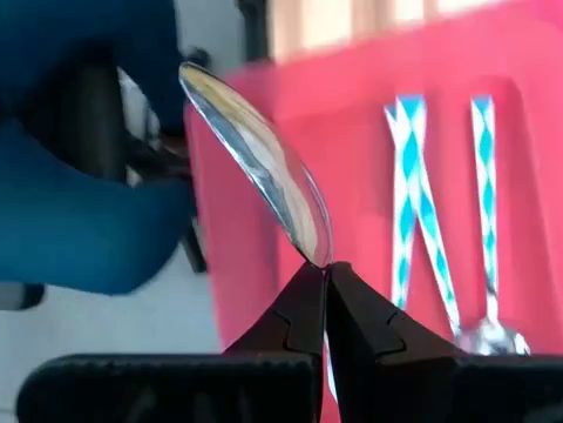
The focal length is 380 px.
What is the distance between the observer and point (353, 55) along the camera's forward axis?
0.199 meters

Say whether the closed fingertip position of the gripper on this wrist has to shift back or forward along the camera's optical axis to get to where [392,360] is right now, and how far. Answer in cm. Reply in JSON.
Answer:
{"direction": "back", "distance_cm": 5.2}

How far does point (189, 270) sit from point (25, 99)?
0.618 metres

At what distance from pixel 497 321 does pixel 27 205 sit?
1.753 feet

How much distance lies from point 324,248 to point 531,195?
0.170m

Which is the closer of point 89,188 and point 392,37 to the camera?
point 392,37

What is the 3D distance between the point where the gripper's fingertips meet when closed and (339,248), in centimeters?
14.2

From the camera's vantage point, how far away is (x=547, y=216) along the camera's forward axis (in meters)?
0.210

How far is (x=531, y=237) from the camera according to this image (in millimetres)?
213

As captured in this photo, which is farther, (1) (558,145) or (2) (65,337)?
(2) (65,337)

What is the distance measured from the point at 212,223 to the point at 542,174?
186mm

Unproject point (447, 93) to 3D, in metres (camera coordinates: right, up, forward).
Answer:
(0.100, 0.071, 0.227)

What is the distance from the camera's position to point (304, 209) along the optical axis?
0.102m

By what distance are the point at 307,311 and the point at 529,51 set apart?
217 mm

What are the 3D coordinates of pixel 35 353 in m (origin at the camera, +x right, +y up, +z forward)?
(-0.823, -0.473, 1.266)

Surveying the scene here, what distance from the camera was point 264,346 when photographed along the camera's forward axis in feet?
0.200

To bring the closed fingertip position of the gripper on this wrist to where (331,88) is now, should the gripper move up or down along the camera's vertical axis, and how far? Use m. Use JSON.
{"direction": "up", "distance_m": 0.094}

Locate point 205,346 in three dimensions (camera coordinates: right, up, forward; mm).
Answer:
(-211, -375, 1060)

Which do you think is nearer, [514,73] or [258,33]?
[514,73]

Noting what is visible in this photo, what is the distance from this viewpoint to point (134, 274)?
0.505m

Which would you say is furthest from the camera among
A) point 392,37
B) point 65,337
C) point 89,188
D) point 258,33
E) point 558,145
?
point 65,337

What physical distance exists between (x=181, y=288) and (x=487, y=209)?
0.986 meters

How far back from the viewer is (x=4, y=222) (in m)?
0.487

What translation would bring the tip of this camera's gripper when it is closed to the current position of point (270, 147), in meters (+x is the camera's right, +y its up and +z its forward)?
(-0.015, 0.036, -0.008)

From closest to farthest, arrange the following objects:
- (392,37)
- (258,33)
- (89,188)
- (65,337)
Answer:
(392,37)
(258,33)
(89,188)
(65,337)

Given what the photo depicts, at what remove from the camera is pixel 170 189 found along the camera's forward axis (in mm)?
542

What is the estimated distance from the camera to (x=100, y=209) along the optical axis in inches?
19.65
